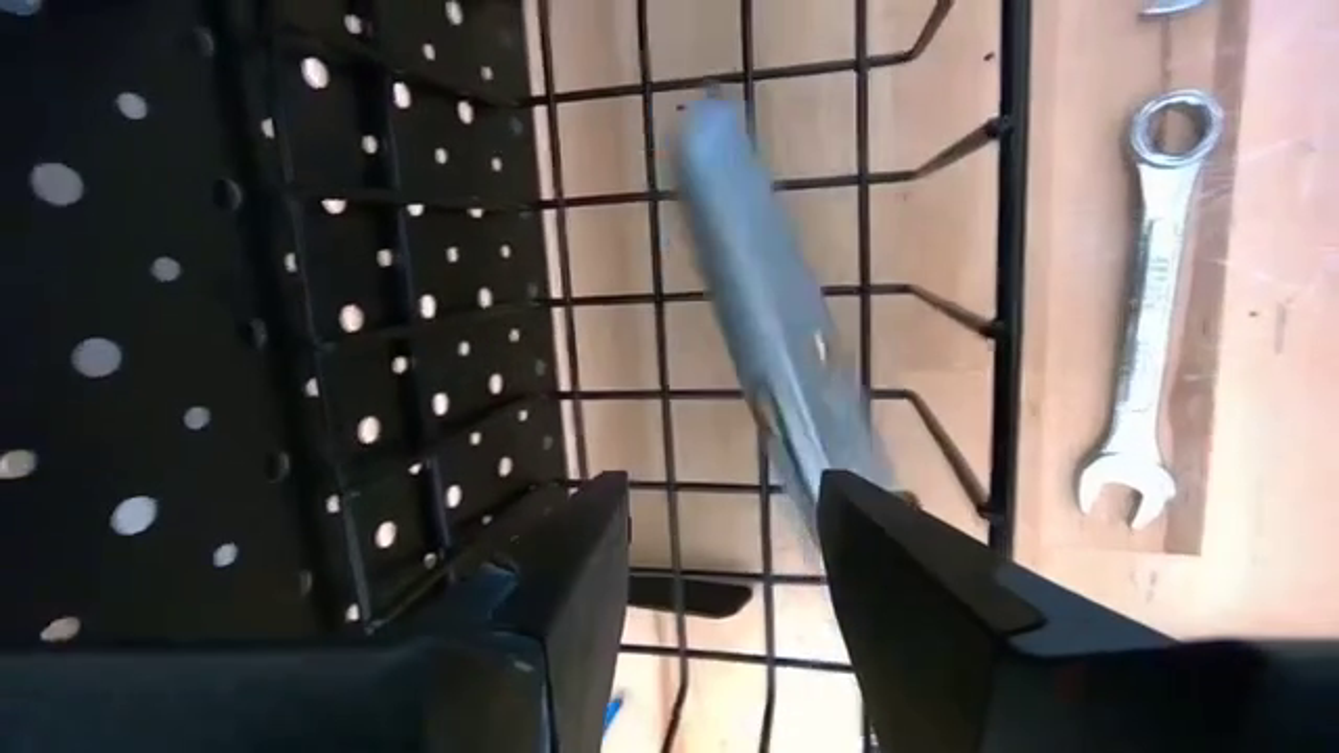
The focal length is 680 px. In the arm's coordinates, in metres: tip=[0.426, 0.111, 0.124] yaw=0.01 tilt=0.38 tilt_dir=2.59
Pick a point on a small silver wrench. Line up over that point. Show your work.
Small silver wrench: pixel (1126, 461)
Going straight down, the gripper lands at: (826, 385)
Error right in the picture ≈ 0.089 m
Error up in the picture ≈ -0.018 m
Picture right, in the arm's axes = (cos(yaw), sin(yaw)) = (cos(0.01), sin(0.01)) = (1.000, 0.010)
Picture up, in the arm's axes = (-sin(yaw), cos(yaw)) = (-0.010, 1.000)
Move = error right × picture right + error up × picture up = 0.089 × (1.000, 0.010) + (-0.018) × (-0.010, 1.000) = (0.089, -0.017) m
New position = tip + move = (0.426, 0.111) + (0.089, -0.017) = (0.515, 0.094) m
Distance to move = √(0.089² + (-0.017)²) = 0.091 m
Already lined up (within 0.02 m)? 0.091 ≥ 0.02, so no
